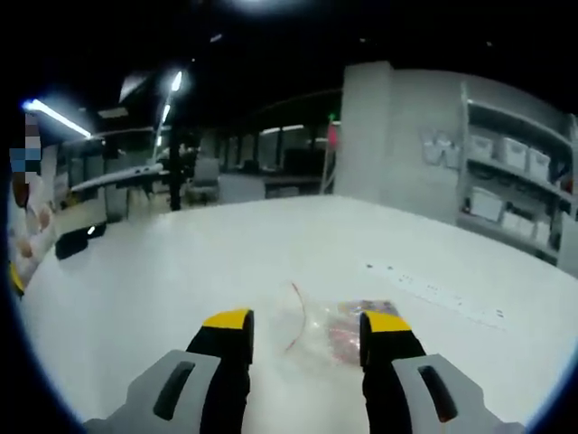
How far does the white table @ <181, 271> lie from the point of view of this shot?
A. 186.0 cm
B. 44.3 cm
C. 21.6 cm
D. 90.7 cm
C
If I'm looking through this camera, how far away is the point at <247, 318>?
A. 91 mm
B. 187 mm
A
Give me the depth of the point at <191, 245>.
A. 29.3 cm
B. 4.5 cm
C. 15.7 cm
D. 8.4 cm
A
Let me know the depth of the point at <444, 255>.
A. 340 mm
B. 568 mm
A
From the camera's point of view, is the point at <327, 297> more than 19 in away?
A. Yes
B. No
B
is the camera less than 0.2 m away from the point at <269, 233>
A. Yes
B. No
B
